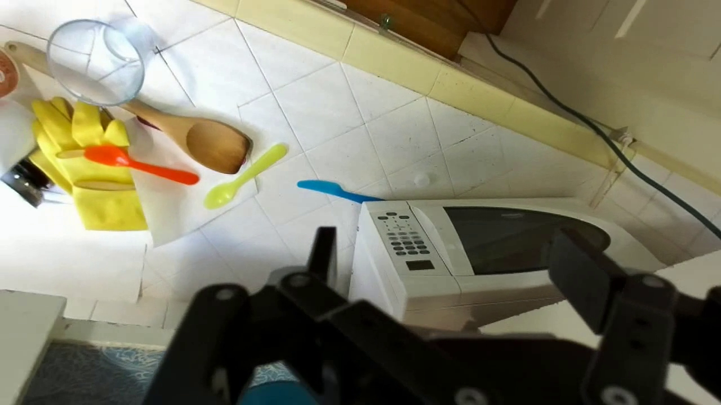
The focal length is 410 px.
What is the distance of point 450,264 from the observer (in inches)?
22.67

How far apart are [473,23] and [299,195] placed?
116.4 centimetres

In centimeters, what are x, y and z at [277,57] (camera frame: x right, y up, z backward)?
(-12.1, 20.7, -58.4)

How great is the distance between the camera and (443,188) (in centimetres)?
76.5

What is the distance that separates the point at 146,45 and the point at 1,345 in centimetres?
34.6

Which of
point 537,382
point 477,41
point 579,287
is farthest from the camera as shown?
point 477,41

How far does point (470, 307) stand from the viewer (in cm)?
55.9

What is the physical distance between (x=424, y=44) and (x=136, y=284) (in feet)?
4.098

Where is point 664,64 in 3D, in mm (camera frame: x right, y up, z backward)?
(654, 304, -899)

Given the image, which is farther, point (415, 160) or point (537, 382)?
point (415, 160)

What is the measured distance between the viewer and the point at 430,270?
22.43 inches

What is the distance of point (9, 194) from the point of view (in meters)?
0.592

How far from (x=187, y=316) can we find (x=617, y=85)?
43.91 inches

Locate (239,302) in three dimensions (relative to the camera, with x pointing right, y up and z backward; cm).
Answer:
(-3.2, -2.6, -10.7)

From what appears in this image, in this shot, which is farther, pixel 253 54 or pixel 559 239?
pixel 253 54

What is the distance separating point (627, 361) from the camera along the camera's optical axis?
0.079 m

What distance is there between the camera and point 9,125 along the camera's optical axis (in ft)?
1.619

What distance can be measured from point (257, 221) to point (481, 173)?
0.416 metres

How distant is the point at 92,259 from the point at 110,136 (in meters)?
0.255

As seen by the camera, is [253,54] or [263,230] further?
[263,230]

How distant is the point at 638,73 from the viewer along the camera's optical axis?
0.950m

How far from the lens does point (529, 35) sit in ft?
4.595

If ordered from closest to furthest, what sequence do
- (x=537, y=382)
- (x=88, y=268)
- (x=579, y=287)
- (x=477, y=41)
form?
1. (x=537, y=382)
2. (x=579, y=287)
3. (x=88, y=268)
4. (x=477, y=41)
